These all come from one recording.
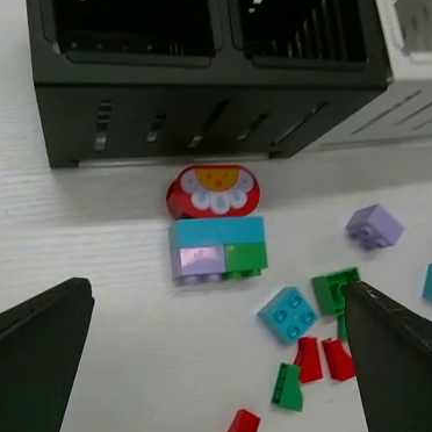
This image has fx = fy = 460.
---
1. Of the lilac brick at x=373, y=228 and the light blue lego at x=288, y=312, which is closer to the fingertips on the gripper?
the light blue lego
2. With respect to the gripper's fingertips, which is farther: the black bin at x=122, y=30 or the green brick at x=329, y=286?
the black bin
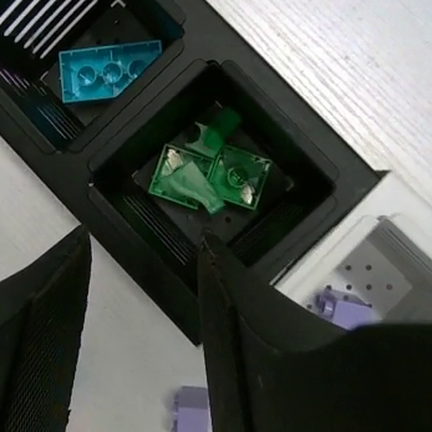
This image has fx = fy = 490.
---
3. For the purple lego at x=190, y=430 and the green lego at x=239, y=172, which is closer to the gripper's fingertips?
the green lego
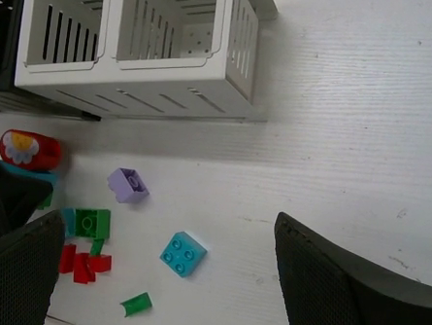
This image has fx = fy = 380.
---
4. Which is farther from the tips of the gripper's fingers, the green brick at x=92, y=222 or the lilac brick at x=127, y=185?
the green brick
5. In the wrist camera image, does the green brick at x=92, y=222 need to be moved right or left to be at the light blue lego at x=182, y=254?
right
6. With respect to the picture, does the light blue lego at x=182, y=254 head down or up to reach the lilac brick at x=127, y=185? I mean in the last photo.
up
